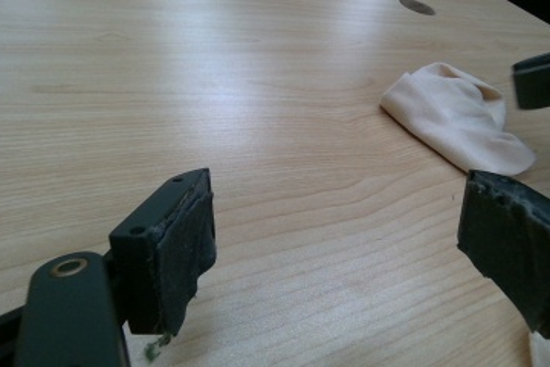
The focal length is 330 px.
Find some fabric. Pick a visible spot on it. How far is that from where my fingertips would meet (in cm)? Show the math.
Where the fingertips would meet: at (332, 205), depth ≈ 11.4 cm
Fabric: at (445, 104), depth ≈ 22.9 cm
Forward = object depth - fingertip depth = 22.9 - 11.4 = 11.5 cm
Right of the fingertips ≈ 8.8 cm
Down from the fingertips ≈ -6.2 cm
Straight-line distance = √(forward² + right² + down²) = √(11.5² + 8.8² + (-6.2)²) = 15.8 cm
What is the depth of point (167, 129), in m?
0.171
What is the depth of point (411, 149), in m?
0.207
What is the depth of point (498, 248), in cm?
8.0
